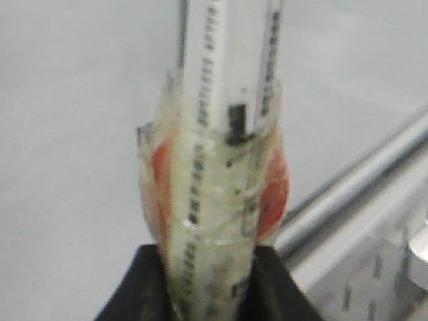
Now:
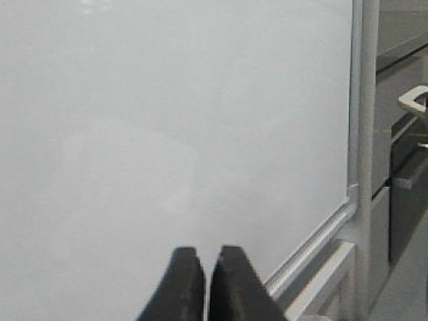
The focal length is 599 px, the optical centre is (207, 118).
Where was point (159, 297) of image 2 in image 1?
on the gripper
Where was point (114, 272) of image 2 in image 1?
[317, 50]
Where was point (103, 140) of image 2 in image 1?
out of view
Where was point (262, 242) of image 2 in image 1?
out of view
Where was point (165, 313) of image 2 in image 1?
on the gripper
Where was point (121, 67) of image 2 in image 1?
out of view
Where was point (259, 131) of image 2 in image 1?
out of view
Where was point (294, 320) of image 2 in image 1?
out of view
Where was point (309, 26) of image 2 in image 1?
out of view
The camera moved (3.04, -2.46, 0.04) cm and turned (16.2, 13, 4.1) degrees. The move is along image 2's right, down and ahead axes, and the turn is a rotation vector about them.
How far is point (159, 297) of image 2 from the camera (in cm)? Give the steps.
In image 1: it moves with the camera, so can't triangulate
Depth ≈ 9.1 cm
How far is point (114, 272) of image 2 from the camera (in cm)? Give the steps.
In image 1: (317, 50)
Lens distortion: small
With the camera's turn undone = (317, 50) rotated by (-16.2, -13, -4.1) degrees = (180, 218)
Parallax in x = 180 - 114 = 66 px
Pixels from centre = 180 - 207 = -27 px
Depth = (focal length · move right - pixels from centre · move ahead) / parallax = (599 · 3.04 - (-27) · 0.04) / 66 = (1820.96 - (-1.08)) / 66 = 1822.04 / 66 = 27.6 cm
